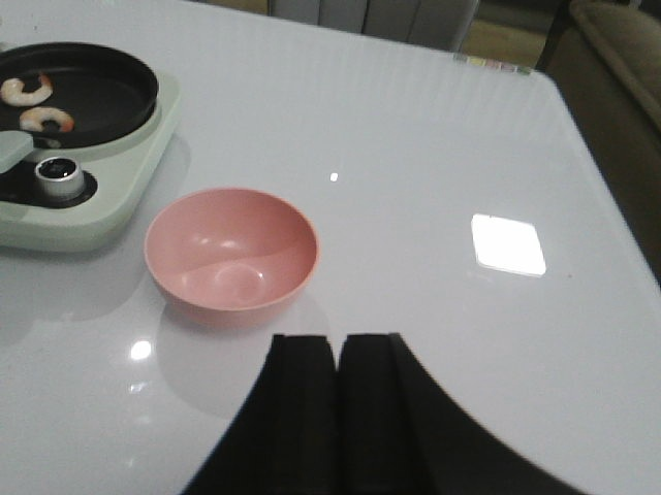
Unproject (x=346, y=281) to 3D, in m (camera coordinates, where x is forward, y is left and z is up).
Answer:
(0.468, -0.018, -0.042)

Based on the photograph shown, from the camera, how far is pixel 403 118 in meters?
0.704

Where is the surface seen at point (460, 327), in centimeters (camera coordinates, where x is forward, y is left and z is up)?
(45.0, -11.7, -8.1)

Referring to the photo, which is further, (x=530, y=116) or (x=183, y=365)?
(x=530, y=116)

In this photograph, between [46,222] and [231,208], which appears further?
[231,208]

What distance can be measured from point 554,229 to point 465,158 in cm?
14.5

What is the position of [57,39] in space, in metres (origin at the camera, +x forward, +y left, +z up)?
(0.696, 0.366, 0.266)

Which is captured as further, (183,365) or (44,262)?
(44,262)

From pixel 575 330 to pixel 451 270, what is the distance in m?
0.121

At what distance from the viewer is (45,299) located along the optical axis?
0.404m

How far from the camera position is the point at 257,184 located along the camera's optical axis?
1.803 feet

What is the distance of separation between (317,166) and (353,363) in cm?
50.0

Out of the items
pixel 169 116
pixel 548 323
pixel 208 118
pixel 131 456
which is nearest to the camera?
pixel 131 456

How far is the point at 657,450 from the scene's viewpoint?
0.392m

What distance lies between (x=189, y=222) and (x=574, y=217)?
17.31 inches

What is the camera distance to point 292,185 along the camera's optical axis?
0.558 m

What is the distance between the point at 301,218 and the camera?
442mm

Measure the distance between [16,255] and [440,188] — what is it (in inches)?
17.12

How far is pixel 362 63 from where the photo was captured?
31.67 inches

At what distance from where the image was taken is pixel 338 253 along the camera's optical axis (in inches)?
19.37

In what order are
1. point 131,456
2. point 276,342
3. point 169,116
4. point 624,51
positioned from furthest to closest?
1. point 624,51
2. point 169,116
3. point 131,456
4. point 276,342

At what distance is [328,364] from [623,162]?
1.330 m

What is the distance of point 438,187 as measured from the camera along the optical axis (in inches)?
23.58
